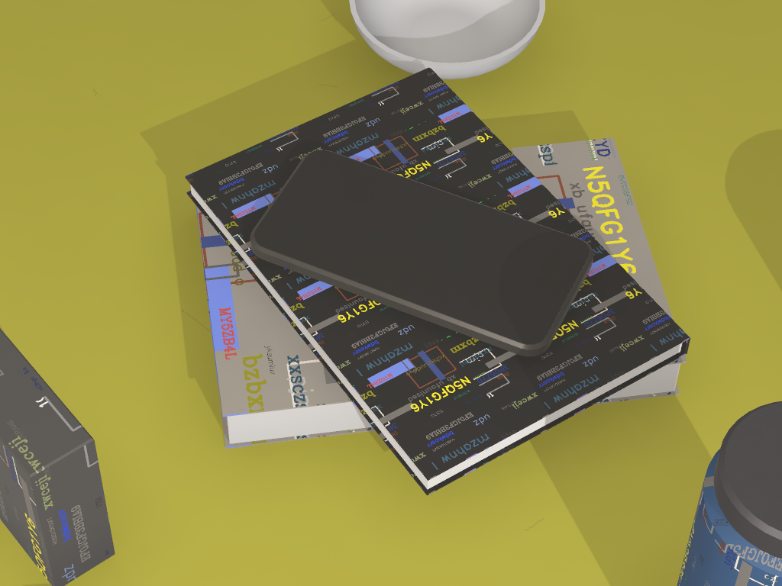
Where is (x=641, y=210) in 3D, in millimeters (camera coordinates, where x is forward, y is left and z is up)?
(941, -126, 42)

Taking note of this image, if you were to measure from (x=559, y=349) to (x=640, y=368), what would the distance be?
3.8cm

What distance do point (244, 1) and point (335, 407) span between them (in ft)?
0.979

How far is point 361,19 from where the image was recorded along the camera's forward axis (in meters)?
0.999

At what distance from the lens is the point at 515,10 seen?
1.018 meters

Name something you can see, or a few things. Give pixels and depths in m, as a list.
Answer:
- phone (424, 252): 0.860 m

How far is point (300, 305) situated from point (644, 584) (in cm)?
19.7

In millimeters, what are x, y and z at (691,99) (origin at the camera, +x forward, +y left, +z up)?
(992, -159, 103)

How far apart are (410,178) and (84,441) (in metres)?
0.237

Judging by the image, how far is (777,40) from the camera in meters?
1.023

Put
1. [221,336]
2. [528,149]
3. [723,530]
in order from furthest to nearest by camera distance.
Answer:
[528,149] > [221,336] > [723,530]

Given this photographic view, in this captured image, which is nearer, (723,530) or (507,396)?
(723,530)

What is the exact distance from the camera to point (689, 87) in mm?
998

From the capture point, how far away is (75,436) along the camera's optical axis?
0.741m

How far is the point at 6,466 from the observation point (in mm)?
753

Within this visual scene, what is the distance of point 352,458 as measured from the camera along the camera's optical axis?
841mm

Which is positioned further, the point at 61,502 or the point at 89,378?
the point at 89,378

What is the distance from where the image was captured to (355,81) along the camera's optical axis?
997mm
